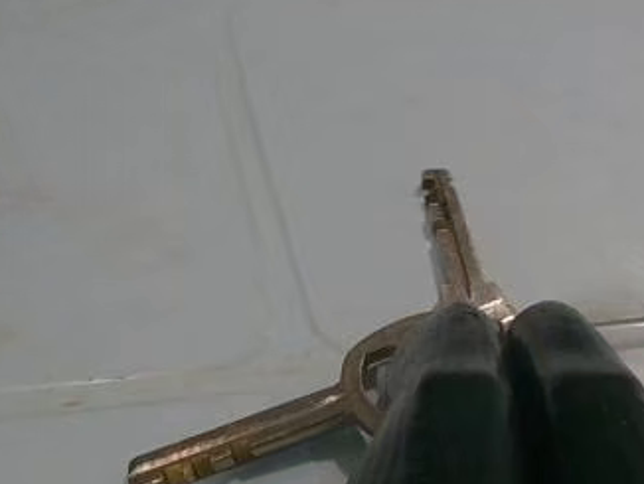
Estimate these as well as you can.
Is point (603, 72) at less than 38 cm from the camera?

Yep.

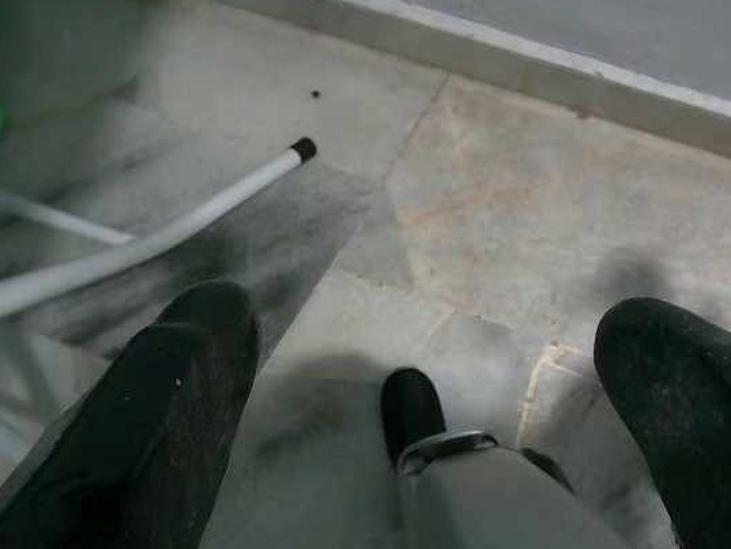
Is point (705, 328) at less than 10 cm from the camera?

Yep.

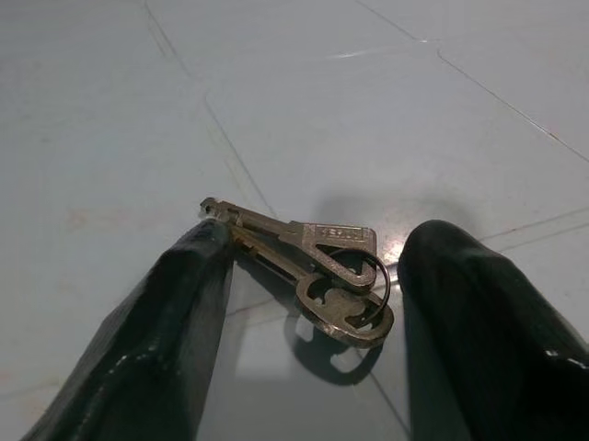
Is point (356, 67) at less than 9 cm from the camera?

Nope.

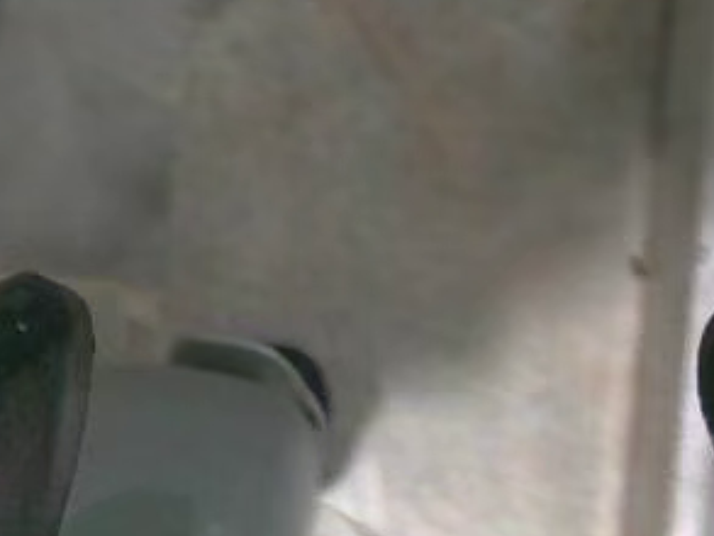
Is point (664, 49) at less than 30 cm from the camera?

Nope.

